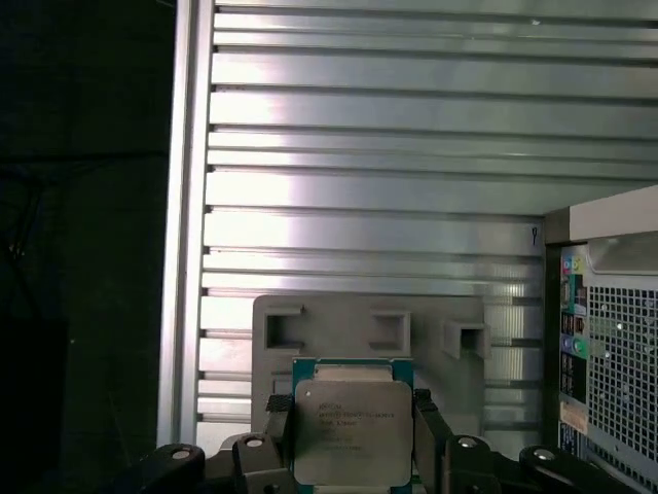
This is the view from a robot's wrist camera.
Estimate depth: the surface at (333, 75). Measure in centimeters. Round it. 40 centimeters.
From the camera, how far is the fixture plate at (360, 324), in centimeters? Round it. 38 centimeters.
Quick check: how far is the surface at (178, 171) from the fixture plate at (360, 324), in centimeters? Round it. 23 centimeters.
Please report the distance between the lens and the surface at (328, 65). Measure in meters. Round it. 0.40 meters.
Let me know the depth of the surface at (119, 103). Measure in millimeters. 1235 millimeters.
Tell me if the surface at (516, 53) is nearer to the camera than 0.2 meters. No.
